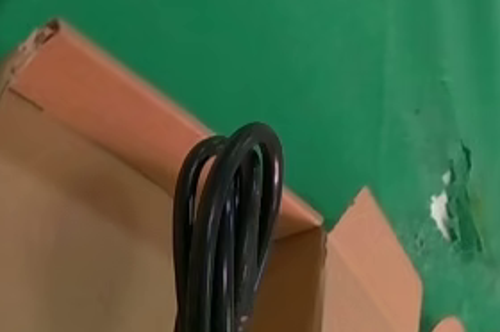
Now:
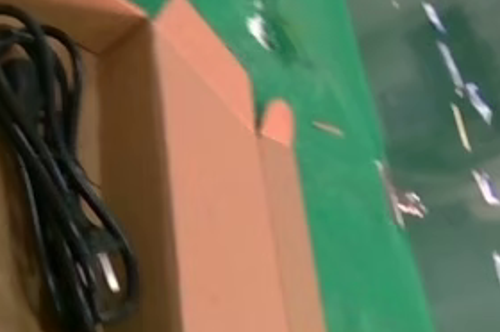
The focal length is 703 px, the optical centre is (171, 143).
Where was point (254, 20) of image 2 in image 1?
[438, 200]
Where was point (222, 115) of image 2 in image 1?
out of view
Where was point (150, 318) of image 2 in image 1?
out of view
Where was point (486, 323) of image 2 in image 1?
out of view
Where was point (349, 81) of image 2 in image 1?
out of view
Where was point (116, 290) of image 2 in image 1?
out of view
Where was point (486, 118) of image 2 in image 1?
out of view
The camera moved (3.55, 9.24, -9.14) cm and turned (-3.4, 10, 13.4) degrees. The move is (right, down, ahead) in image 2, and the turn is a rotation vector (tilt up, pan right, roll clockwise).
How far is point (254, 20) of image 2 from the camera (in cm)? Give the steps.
In image 1: (438, 200)
Lens distortion: small
Without the rotation = (438, 200) rotated by (3.4, -10, -13.4) degrees = (307, 110)
Shift in y = 110 - 20 = 90 px
Pixels from centre = 110 - 143 = -33 px
Depth = (focal length * move down - pixels from centre * move ahead) / shift = (703 * 9.24 - (-33) * (-9.14)) / 90 = (6495.72 - 301.62) / 90 = 6194.1 / 90 = 68.8 cm
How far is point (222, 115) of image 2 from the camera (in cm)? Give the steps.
In image 1: out of view, so can't triangulate
Depth by eye: about 53.3 cm
